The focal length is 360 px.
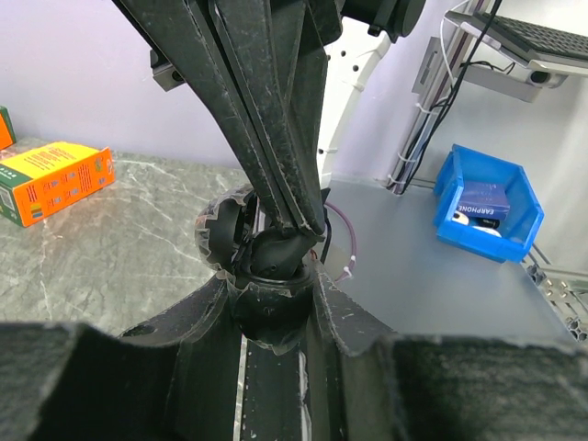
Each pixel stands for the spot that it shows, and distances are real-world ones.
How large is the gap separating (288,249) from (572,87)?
3.153ft

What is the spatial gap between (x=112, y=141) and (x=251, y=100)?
0.760 meters

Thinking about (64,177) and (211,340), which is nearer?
(211,340)

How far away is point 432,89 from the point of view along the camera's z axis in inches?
26.72

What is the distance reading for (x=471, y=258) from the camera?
2.163 ft

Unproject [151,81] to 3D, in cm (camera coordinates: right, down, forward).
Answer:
(-26.7, -26.7, 67.3)

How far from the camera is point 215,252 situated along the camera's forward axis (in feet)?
0.319

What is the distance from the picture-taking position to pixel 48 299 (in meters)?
0.430

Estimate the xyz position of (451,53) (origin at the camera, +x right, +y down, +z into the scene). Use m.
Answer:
(0.282, -0.300, 0.632)

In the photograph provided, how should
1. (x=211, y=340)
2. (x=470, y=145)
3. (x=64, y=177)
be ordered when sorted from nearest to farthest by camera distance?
(x=211, y=340)
(x=64, y=177)
(x=470, y=145)

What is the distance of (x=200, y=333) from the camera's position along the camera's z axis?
0.241 feet

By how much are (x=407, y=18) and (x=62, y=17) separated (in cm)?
57.5

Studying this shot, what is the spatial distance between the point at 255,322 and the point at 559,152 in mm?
1035

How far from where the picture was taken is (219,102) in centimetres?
9.4

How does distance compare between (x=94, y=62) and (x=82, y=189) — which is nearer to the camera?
(x=82, y=189)

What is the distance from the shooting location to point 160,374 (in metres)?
0.049

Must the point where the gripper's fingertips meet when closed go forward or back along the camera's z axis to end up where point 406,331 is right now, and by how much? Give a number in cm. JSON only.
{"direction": "forward", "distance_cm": 34.6}

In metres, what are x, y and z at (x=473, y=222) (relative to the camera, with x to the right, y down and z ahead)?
(0.365, 0.000, 0.722)

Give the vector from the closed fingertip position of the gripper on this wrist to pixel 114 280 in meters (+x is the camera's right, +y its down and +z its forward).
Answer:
(-0.229, 0.058, 0.321)

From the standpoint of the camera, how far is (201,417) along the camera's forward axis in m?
0.071

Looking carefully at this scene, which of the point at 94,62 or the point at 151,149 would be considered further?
the point at 151,149

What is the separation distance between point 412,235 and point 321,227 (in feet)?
2.000

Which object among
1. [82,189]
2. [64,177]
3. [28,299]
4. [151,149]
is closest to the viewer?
[28,299]

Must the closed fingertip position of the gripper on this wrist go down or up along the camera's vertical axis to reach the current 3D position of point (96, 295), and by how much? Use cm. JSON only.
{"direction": "down", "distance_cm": 7.3}

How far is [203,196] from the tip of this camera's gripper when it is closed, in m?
0.531

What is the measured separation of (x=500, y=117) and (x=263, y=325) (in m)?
0.894

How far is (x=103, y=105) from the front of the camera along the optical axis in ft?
2.293
